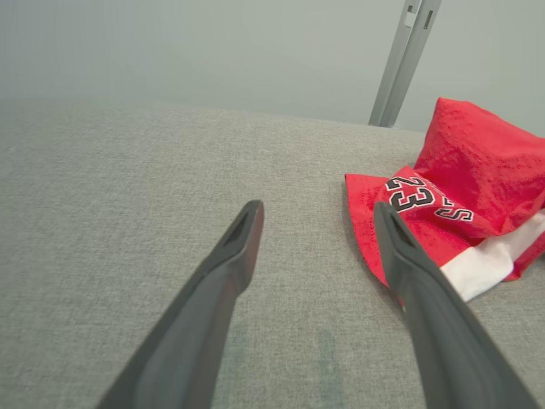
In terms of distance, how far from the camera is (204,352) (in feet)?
0.217

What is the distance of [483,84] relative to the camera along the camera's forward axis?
1.951 ft

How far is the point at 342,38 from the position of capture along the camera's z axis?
55.6cm

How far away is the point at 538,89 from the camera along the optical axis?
58.7 centimetres

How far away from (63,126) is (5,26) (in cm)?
51.0

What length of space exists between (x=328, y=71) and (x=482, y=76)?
1.226 feet

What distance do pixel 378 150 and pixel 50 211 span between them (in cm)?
30.0

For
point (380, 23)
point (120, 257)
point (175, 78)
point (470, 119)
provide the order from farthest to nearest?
1. point (175, 78)
2. point (380, 23)
3. point (470, 119)
4. point (120, 257)

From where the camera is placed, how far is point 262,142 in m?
0.296

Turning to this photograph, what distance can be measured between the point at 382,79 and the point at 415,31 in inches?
4.53

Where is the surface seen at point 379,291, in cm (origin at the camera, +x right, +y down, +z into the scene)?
(6.8, 5.5, 17.0)

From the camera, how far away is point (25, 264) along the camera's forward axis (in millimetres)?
174

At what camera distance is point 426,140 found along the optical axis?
0.241 metres

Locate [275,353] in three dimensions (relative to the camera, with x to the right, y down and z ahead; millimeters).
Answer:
(2, 76, 145)

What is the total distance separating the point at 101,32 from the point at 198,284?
70.0 centimetres

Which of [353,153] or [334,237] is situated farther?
[353,153]

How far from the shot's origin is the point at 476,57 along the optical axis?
55.8 cm

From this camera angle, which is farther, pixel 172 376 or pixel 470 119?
pixel 470 119

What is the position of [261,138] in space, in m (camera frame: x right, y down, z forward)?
(-0.011, -0.073, 0.305)

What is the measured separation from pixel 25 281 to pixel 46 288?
0.56 inches

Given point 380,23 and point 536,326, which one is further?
point 380,23

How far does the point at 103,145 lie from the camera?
27.0 cm

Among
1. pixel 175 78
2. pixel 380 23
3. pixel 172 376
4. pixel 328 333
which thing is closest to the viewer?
pixel 172 376
